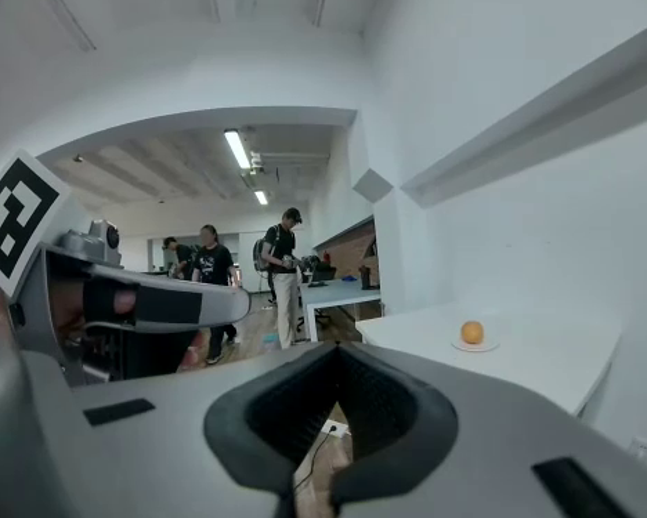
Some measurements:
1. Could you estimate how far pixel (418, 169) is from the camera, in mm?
Close to 1019mm.
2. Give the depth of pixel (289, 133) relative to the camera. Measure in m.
Depth: 2.99m.
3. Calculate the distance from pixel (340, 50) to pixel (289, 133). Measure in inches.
My estimate is 72in.
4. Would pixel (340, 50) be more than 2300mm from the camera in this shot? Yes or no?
no
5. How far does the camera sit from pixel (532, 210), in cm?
That's 55cm.
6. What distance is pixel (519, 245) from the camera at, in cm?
Roughly 63cm.
